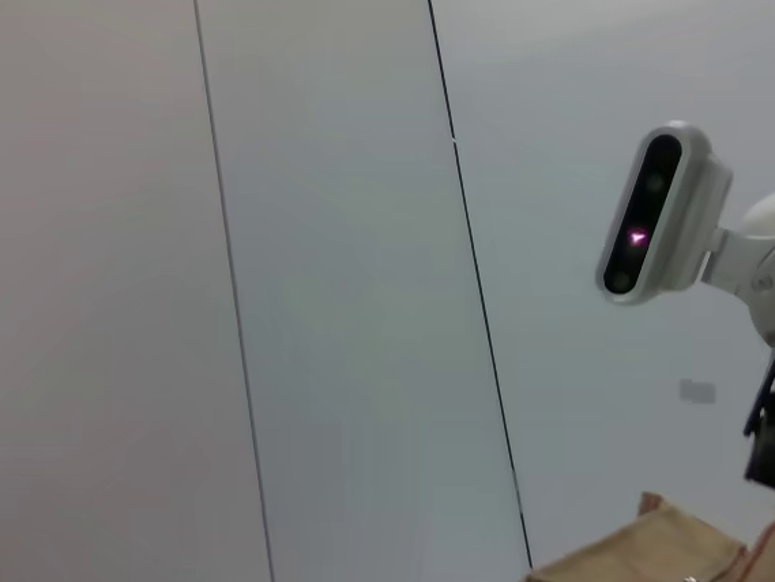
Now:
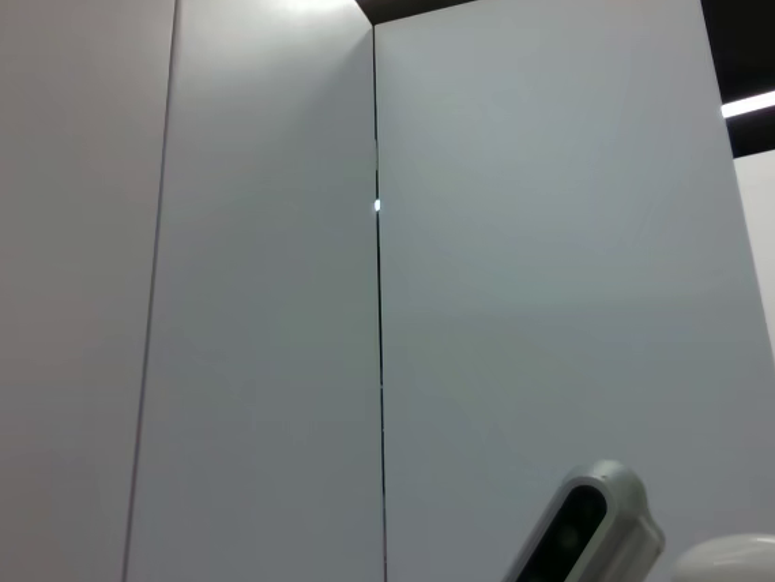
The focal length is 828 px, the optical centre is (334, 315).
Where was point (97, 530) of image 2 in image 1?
[212, 302]
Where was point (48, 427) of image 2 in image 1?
[148, 219]
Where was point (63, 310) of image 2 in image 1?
[134, 113]
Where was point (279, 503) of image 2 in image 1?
[373, 265]
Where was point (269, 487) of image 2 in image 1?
[360, 252]
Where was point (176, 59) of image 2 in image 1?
out of view
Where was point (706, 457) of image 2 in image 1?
out of view
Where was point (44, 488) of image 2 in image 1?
[158, 271]
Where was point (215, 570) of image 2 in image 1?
[324, 326]
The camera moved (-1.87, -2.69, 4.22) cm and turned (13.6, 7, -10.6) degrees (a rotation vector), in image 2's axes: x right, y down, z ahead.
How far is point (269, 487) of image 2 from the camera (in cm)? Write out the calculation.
Same point in image 1: (360, 252)
Lens distortion: small
With the camera's turn undone = (360, 252) rotated by (-13.6, -7, 10.6) degrees = (251, 446)
Disparity in y = 446 − 487 = -41 px
Pixels from centre = 446 − 315 = 131 px
Depth = (focal length × move down − pixels from centre × move ahead) ÷ disparity = (828 × (-2.69) − 131 × 4.22) ÷ (-41) = (-2227.32 − 552.82) ÷ (-41) = -2780.14 ÷ (-41) = 67.8 cm
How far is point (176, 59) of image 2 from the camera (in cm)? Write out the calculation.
Same point in image 1: out of view, so can't triangulate
Estimated depth ≈ 68.0 cm
